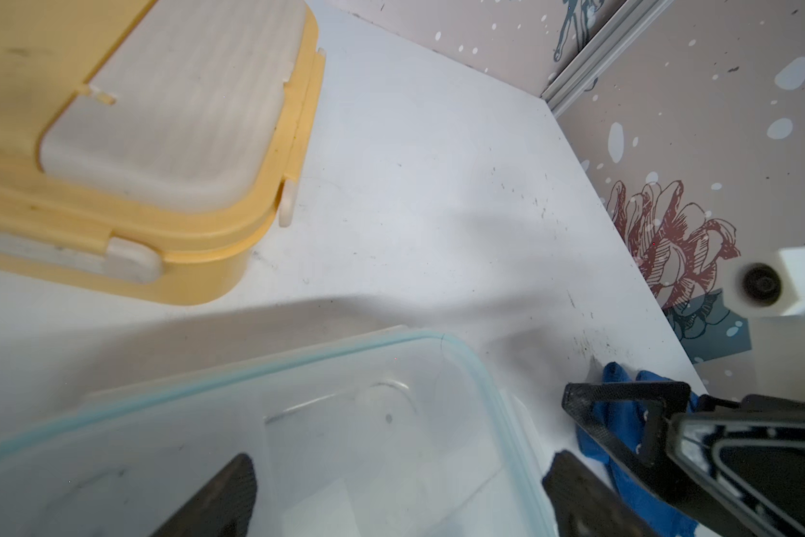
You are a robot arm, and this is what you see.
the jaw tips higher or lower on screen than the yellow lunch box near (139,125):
lower
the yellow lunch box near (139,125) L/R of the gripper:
left
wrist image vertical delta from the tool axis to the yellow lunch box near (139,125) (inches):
3.3 up
